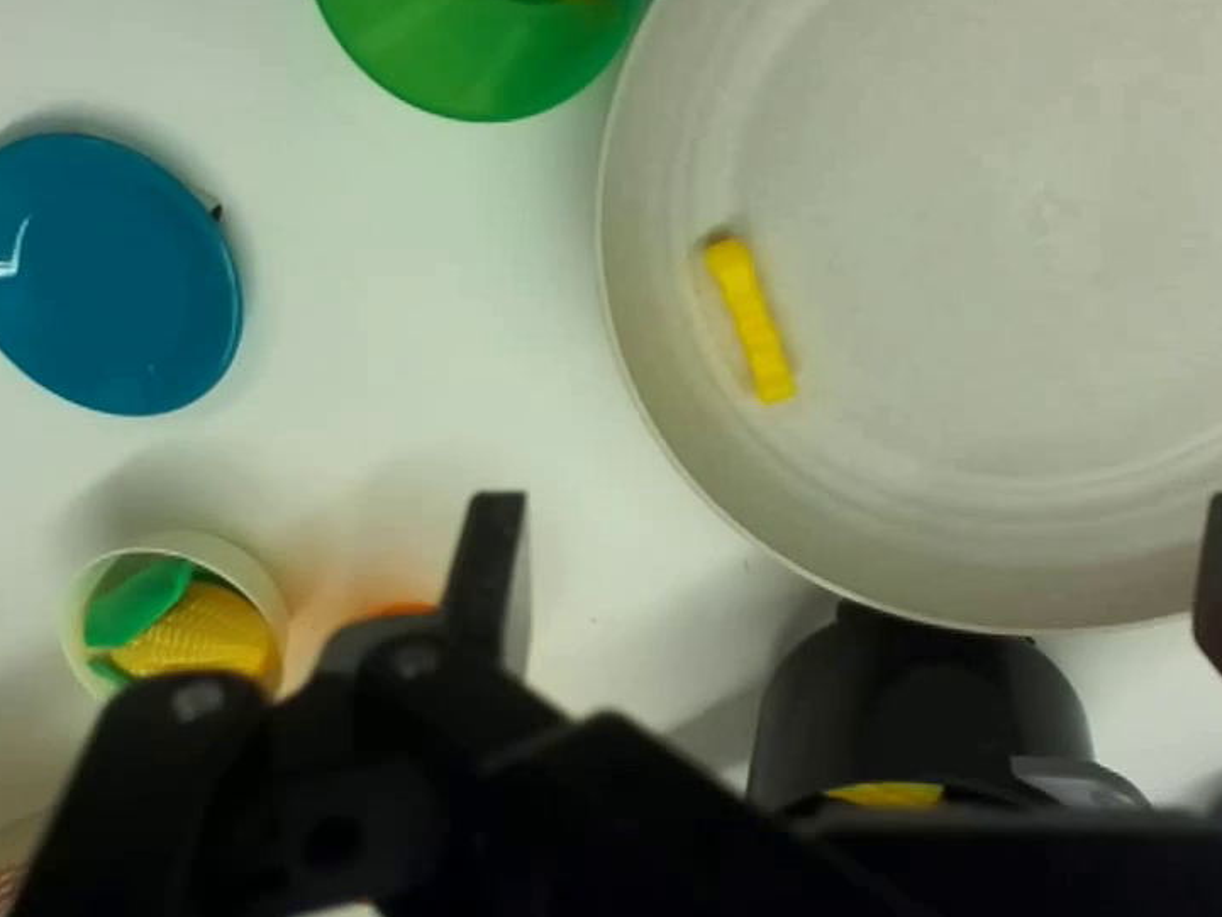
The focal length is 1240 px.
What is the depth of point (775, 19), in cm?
33.9
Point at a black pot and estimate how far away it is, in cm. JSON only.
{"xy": [917, 695], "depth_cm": 37.3}
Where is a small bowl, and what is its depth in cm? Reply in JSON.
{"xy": [239, 565], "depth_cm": 42.3}
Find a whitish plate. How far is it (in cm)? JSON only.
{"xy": [1138, 187], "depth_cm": 34.6}
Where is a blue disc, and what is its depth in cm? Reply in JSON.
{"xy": [104, 277], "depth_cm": 40.0}
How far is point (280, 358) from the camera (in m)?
0.413
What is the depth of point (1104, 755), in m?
0.436
